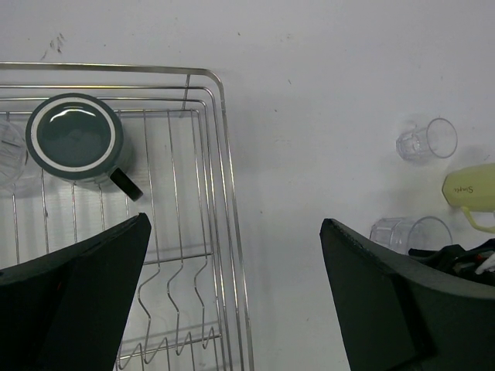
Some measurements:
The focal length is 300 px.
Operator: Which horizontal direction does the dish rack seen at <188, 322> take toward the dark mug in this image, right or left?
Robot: left
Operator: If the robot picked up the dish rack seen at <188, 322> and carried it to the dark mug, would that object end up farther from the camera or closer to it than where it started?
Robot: closer
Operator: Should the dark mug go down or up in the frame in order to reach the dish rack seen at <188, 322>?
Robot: down
